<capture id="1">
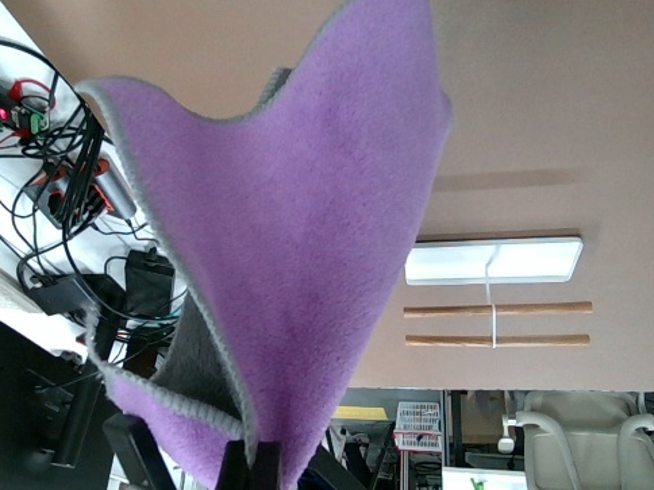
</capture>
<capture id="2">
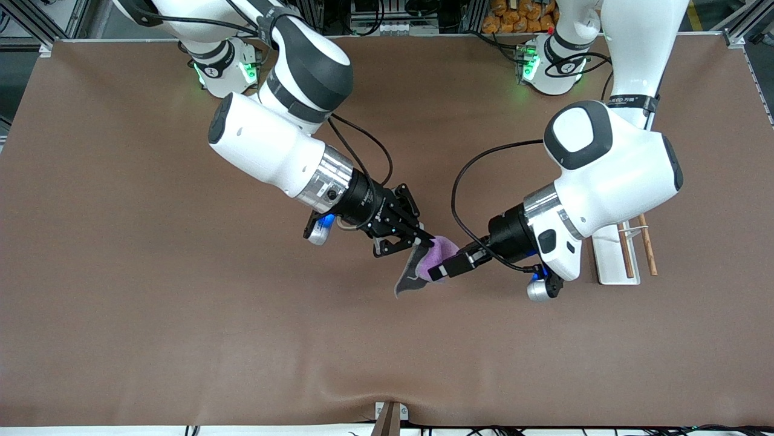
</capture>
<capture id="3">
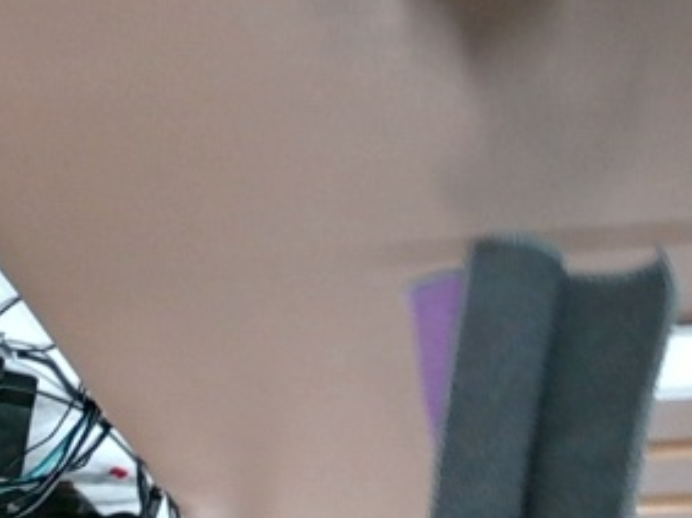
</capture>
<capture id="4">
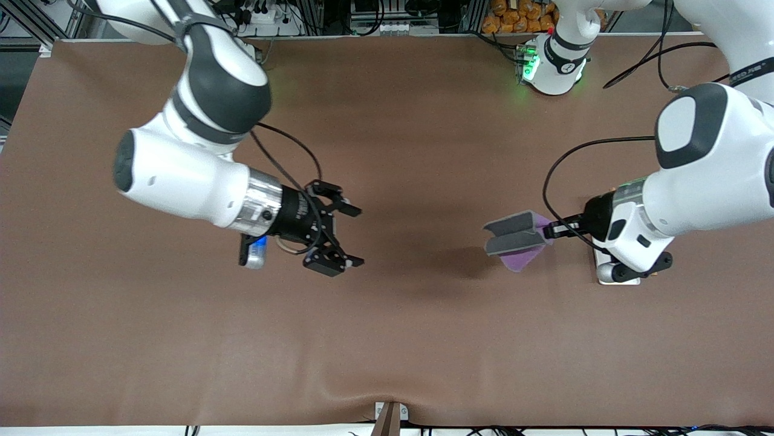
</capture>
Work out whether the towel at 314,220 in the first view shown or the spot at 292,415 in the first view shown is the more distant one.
towel at 314,220 in the first view shown
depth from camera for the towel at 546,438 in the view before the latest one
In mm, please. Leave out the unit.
299
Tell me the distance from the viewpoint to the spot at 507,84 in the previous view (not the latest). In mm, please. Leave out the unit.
557
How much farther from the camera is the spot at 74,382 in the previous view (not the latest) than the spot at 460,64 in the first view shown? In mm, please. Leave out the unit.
335
